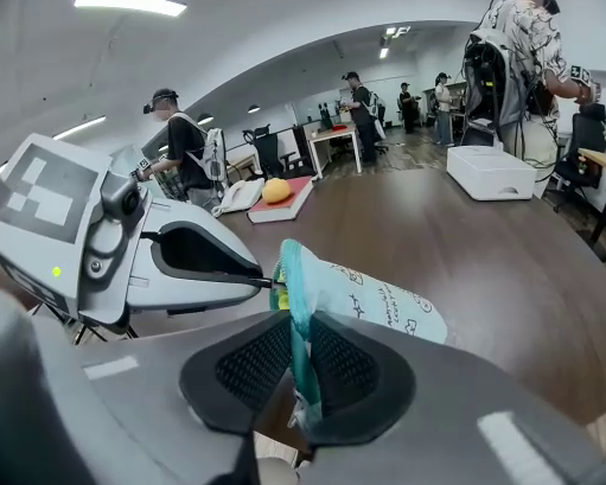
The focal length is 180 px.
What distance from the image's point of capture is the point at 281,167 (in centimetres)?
249.1

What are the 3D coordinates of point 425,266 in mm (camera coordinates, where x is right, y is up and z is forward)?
(214, -45, 279)

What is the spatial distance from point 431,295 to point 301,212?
433 mm

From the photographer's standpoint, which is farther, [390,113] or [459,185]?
[390,113]

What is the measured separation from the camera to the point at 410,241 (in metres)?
0.336

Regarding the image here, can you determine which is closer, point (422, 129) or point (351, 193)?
point (351, 193)

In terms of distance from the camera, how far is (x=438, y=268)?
265 mm

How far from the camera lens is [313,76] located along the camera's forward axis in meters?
3.865

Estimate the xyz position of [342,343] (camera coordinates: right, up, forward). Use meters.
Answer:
(0.018, -0.048, 0.079)

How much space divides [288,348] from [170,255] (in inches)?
4.73

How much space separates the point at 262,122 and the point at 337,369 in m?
5.887

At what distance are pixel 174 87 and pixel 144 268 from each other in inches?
174.75

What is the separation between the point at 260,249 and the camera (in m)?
0.473

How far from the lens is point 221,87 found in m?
2.323

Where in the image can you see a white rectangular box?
[490,173]

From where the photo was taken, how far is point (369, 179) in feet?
2.134

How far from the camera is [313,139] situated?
261.1 centimetres
